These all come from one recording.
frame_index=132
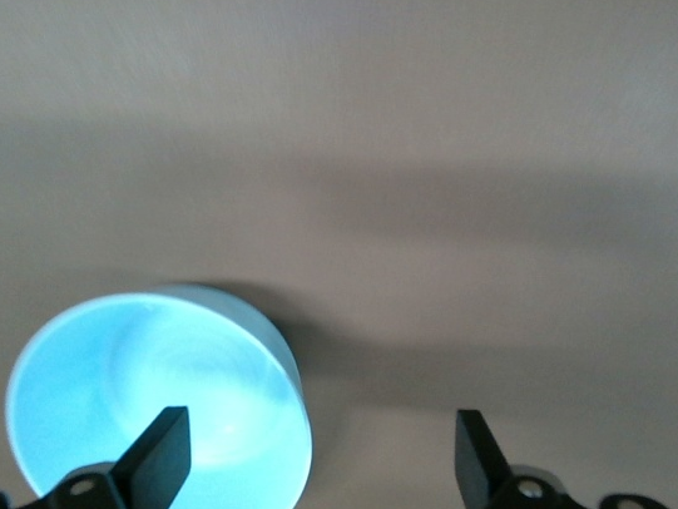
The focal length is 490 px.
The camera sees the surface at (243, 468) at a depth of 234 mm.
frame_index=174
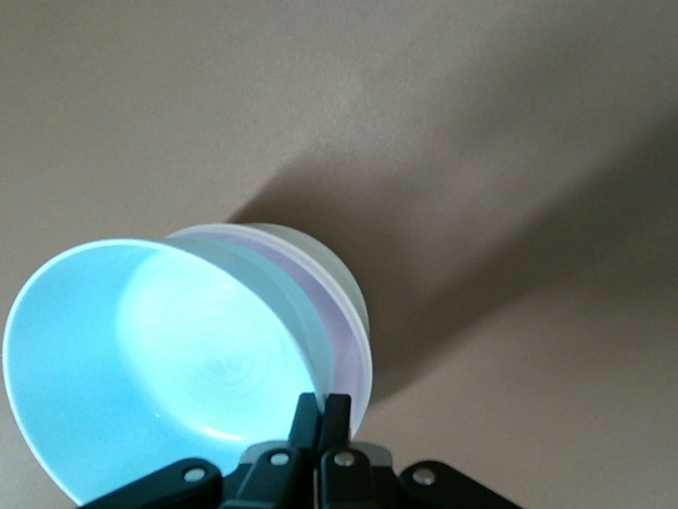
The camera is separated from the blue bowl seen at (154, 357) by 212 mm.
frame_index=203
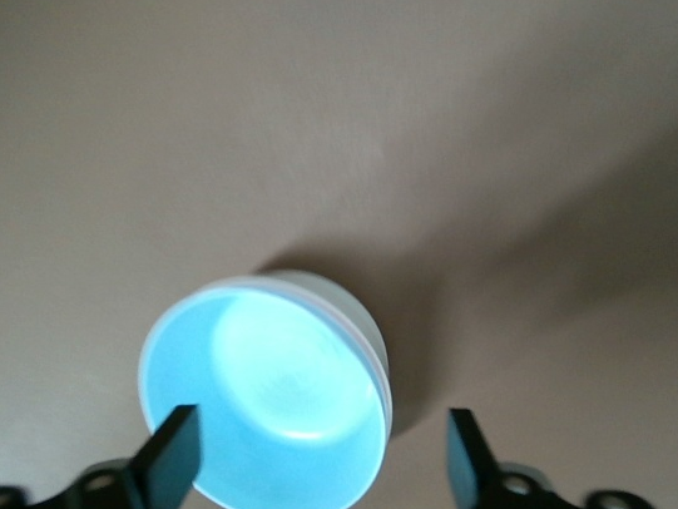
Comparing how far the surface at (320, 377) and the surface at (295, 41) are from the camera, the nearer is the surface at (295, 41).
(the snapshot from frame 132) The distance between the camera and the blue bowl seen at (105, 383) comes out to 231 mm.
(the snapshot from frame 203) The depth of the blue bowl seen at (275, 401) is 283 mm.
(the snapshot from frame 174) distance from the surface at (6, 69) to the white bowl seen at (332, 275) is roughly 206 mm
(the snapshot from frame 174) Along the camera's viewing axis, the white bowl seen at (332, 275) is 208 mm out.
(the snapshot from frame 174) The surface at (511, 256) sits 217 mm from the camera.
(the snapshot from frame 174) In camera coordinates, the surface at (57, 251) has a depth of 283 mm.
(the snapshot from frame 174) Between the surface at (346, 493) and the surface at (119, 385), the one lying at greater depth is the surface at (119, 385).
